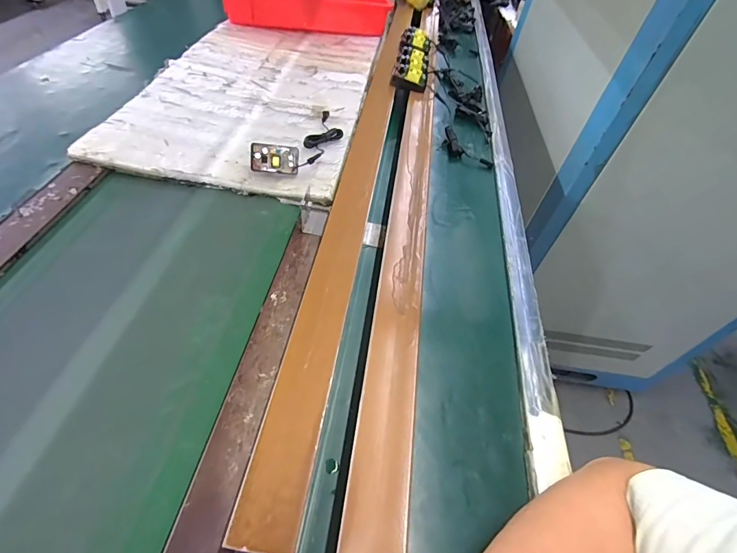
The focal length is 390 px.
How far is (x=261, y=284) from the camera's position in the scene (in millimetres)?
489

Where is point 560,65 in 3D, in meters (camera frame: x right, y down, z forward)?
(0.448, -0.491, 0.902)

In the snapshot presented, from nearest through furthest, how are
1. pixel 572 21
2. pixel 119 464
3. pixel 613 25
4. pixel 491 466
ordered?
pixel 119 464 → pixel 491 466 → pixel 613 25 → pixel 572 21

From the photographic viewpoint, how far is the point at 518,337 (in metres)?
0.462

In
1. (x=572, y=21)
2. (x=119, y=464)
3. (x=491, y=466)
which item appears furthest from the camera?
(x=572, y=21)

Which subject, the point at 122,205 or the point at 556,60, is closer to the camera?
the point at 122,205

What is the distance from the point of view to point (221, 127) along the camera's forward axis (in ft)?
2.260

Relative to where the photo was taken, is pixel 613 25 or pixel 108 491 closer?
pixel 108 491

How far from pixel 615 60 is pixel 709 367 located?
1.455 m

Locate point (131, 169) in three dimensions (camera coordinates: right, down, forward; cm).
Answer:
(-35.6, -16.1, 58.2)

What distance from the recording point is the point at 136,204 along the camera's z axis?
0.557 metres

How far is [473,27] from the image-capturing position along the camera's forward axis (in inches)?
50.45

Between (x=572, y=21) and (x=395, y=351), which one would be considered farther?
(x=572, y=21)

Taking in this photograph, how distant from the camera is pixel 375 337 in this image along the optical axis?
392 mm

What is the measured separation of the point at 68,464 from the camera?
12.65 inches

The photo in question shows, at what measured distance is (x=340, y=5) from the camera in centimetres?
104.0

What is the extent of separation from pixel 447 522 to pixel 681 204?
2.893ft

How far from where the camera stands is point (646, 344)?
44.55 inches

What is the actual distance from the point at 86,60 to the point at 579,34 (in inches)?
41.35

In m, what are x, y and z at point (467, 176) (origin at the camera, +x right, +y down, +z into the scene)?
(0.184, -0.185, 0.719)

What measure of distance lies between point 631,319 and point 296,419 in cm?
111.3

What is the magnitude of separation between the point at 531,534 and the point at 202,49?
1045 mm

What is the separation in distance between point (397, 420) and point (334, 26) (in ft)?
3.596
